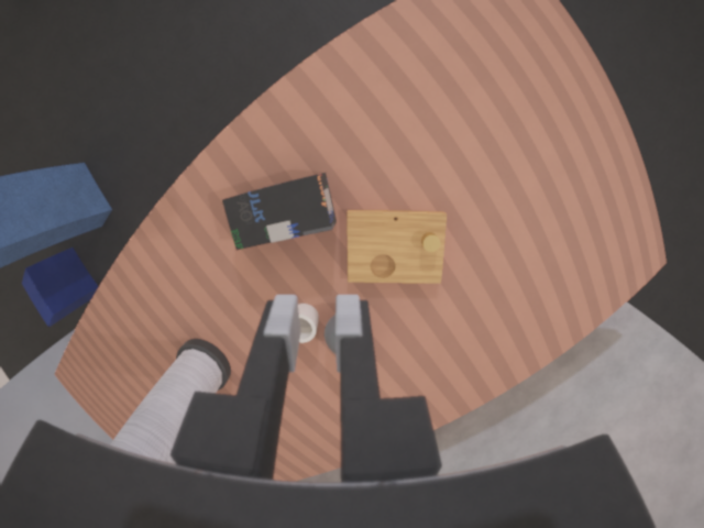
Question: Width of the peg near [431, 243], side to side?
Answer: ~0.7 inches

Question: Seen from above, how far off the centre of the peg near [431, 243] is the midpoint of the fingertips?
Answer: ~3.5 inches

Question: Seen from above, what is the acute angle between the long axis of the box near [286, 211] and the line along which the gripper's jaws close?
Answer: ~12°

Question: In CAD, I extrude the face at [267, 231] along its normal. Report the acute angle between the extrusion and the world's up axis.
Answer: ~0°

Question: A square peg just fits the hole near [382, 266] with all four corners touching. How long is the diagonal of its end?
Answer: ~1.1 inches

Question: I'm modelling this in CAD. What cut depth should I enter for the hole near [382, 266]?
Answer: ~0.4 inches

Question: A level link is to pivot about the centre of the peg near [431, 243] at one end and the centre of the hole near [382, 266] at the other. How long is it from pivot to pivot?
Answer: ~2.3 inches

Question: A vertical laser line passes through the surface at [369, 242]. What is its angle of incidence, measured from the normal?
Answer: ~0°

